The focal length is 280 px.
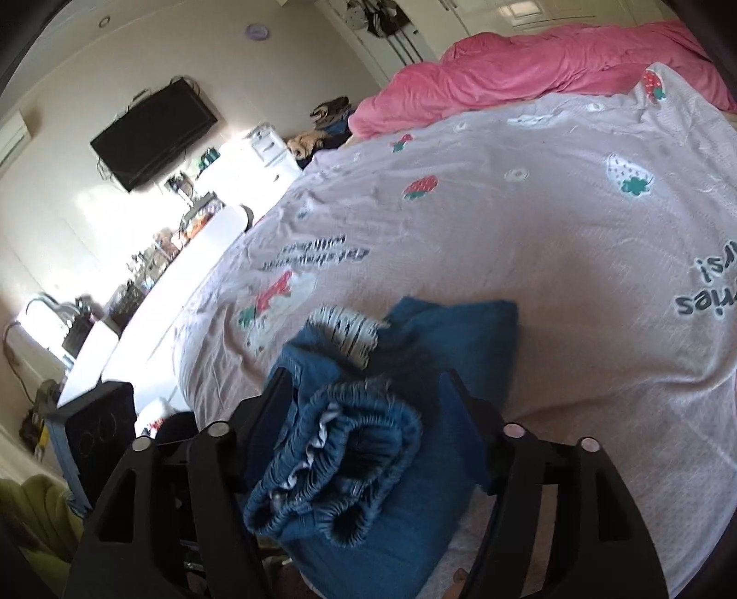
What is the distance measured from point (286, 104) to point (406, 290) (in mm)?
2360

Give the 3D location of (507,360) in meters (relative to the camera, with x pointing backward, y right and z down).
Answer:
(-0.147, 0.081, 0.033)

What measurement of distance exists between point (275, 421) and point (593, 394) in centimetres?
16.6

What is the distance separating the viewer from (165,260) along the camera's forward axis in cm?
130.2

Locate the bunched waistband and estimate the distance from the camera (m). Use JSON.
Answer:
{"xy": [341, 443], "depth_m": 0.127}

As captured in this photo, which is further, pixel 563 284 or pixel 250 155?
pixel 250 155

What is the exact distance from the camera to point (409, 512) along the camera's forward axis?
0.414 feet

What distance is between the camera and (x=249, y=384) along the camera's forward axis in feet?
1.023

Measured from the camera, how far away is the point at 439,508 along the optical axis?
119 mm

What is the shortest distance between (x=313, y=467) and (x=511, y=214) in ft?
0.928

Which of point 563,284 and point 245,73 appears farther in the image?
point 245,73

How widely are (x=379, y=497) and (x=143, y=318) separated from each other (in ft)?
4.601

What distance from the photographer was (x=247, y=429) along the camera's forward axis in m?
0.075

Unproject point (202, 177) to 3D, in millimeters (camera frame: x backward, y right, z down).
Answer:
(-1319, -947, -726)

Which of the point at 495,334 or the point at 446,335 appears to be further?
the point at 446,335

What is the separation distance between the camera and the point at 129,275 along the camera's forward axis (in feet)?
3.835

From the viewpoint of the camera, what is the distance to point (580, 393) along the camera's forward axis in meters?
0.123

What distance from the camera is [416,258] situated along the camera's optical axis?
298 mm
